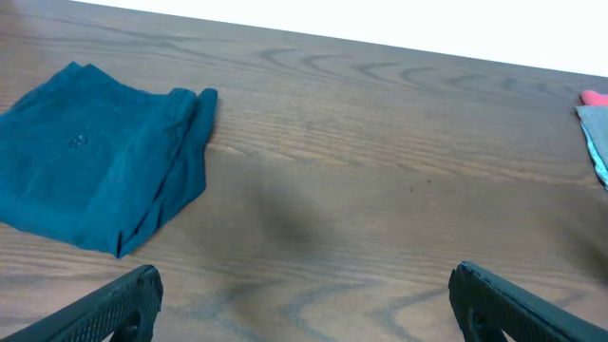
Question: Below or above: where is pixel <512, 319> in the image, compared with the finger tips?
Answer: In the image, pixel <512, 319> is below the finger tips.

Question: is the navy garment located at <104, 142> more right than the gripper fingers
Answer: no

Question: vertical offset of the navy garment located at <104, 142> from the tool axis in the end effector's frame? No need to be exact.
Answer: Move the gripper 3 in down.

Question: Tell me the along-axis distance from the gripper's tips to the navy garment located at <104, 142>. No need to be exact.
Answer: That'd be 12 in.

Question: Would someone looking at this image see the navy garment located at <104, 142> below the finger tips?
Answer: No.

